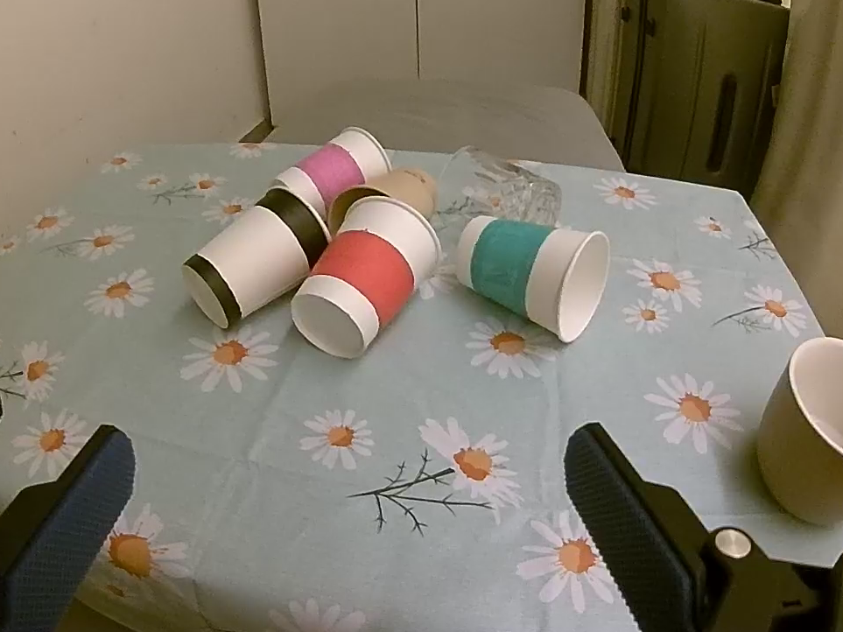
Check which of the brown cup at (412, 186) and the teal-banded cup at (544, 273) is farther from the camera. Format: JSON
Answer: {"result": "brown cup"}
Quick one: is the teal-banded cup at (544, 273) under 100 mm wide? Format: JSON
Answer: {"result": true}
